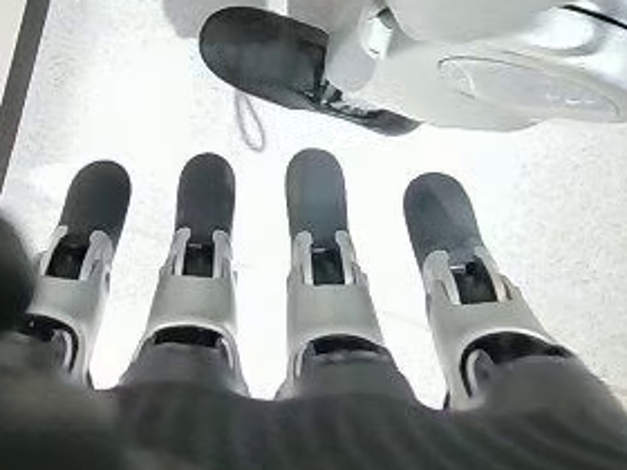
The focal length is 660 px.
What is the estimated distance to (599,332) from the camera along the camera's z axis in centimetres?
54.6

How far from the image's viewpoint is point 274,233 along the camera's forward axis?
1.804 feet

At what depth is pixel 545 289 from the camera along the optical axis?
54.3 cm

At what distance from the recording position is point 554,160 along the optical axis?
0.524 meters

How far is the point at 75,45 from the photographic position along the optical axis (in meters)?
0.524

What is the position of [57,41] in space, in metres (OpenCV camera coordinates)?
(-0.215, -0.163, 0.523)

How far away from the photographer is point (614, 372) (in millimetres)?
552

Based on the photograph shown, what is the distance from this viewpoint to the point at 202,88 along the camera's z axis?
0.528m

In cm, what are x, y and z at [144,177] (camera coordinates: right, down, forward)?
(-14.3, -4.9, 54.6)

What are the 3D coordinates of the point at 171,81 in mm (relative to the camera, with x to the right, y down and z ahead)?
(-117, -127, 528)

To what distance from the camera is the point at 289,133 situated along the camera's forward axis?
1.750 feet

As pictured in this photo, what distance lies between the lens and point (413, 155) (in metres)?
0.531
